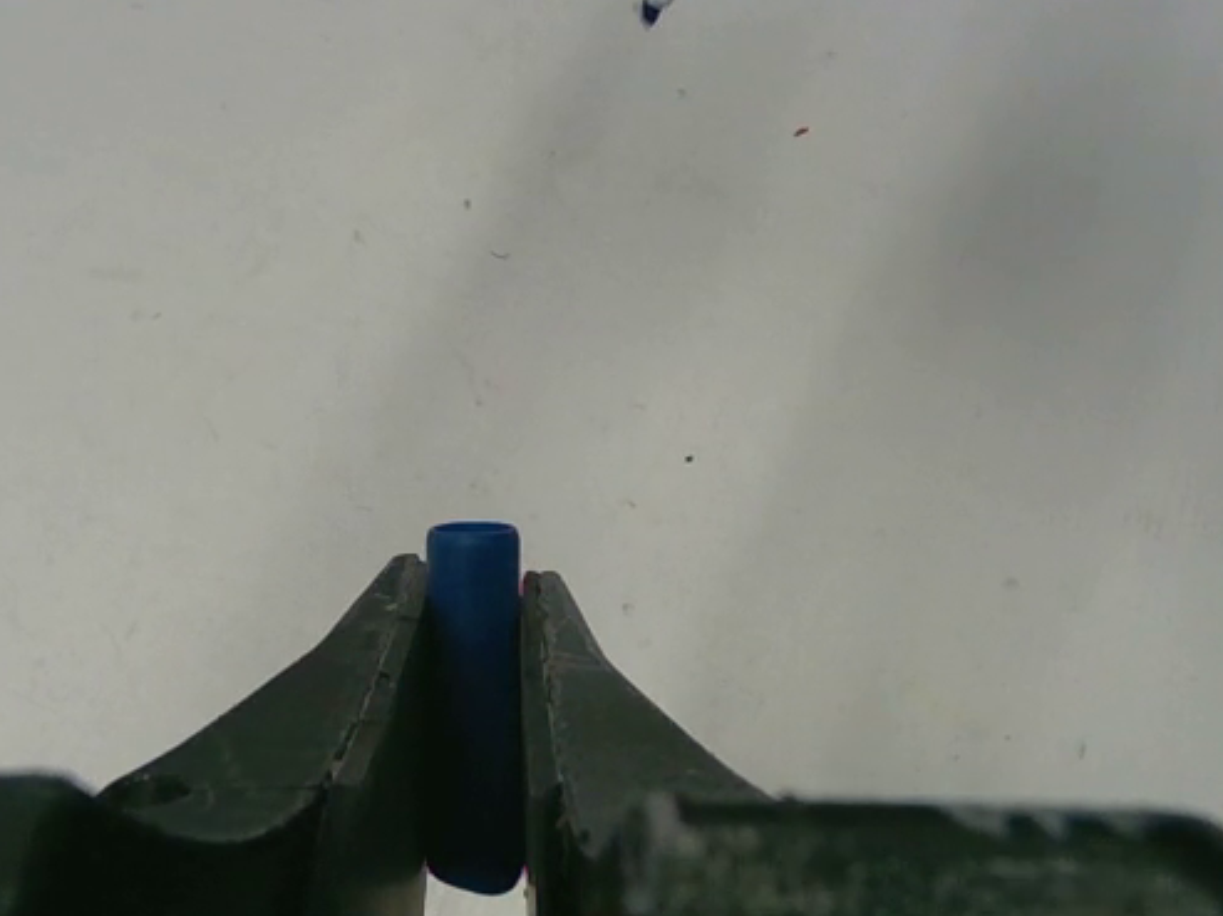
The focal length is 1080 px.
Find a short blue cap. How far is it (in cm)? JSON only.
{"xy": [477, 557], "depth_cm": 12.2}
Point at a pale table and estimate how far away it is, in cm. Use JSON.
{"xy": [43, 356], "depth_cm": 42.1}
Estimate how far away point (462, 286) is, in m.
0.425
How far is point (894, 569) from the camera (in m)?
0.369
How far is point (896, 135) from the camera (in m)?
0.445
